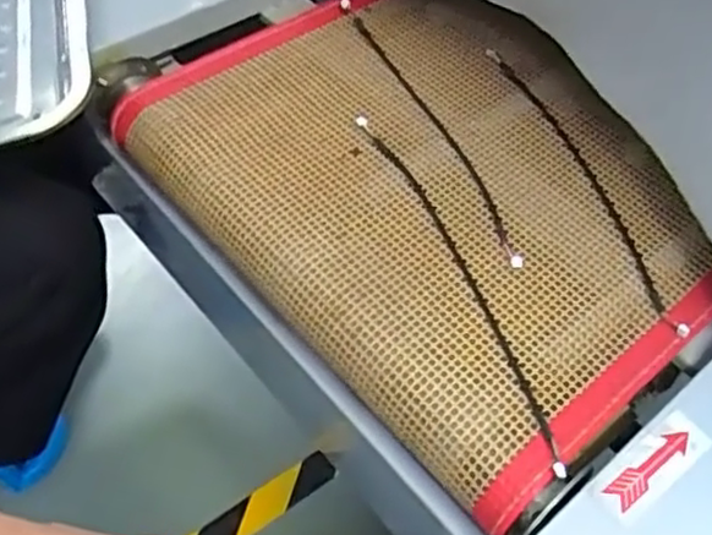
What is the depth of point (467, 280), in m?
0.476
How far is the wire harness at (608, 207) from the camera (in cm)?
54.3
